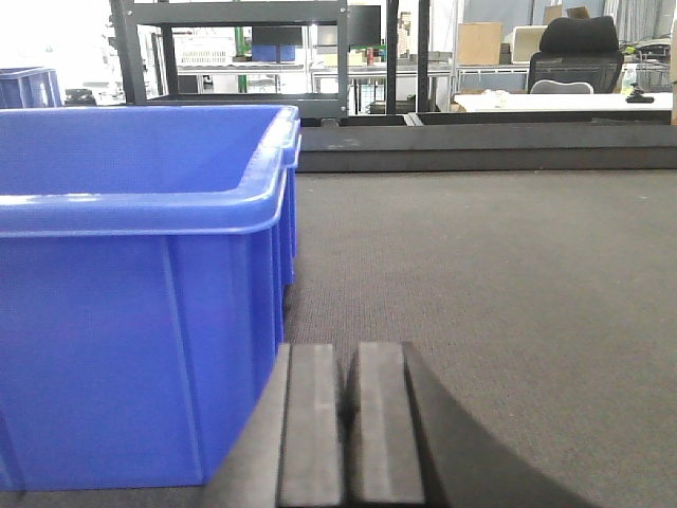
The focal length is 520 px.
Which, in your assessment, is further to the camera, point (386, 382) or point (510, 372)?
point (510, 372)

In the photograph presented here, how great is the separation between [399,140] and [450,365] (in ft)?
2.11

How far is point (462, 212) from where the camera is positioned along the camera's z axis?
0.76 metres

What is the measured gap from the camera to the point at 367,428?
0.09 metres

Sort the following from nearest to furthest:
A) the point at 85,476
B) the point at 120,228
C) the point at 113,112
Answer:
1. the point at 120,228
2. the point at 85,476
3. the point at 113,112

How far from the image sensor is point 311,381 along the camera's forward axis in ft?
0.32

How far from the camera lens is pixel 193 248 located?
237 millimetres

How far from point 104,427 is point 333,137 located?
769 mm

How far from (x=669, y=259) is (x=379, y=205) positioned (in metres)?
0.38

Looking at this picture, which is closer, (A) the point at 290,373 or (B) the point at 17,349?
(A) the point at 290,373

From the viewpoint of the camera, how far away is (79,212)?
0.736 ft

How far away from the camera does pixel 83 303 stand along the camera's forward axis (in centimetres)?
24.7

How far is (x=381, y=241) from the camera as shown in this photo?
25.80 inches

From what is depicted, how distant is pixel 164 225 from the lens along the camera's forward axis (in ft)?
0.75

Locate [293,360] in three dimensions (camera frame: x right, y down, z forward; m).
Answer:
(-0.008, 0.025, 0.106)

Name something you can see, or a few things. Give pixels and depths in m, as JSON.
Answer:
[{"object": "belt", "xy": [486, 276], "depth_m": 0.549}]

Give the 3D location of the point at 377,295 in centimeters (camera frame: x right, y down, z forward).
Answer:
(4.3, 5.6, 51.4)

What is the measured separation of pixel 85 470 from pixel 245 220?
0.18 m
